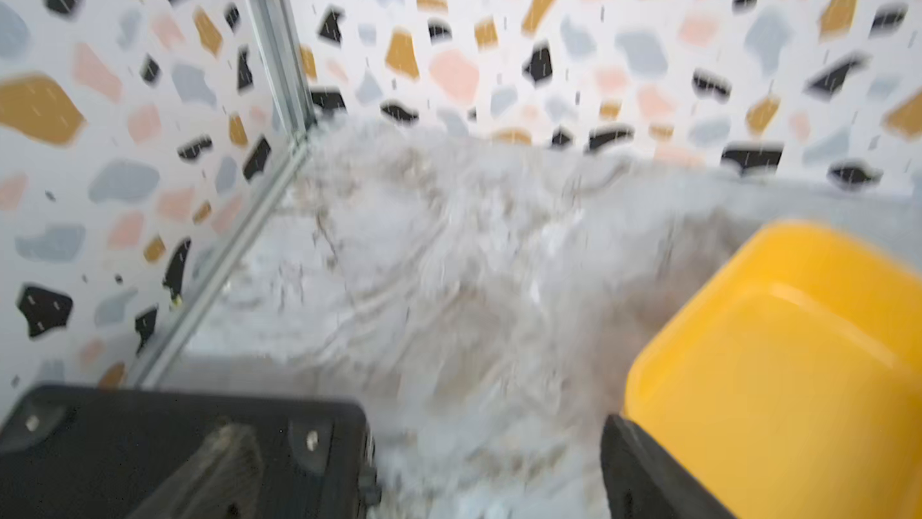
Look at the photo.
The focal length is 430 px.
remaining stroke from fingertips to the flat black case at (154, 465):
3 inches.
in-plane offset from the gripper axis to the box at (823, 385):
Right: 11 inches, then down: 6 inches.
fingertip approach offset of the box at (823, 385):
6 inches.
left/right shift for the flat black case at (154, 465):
Left: 6 inches.
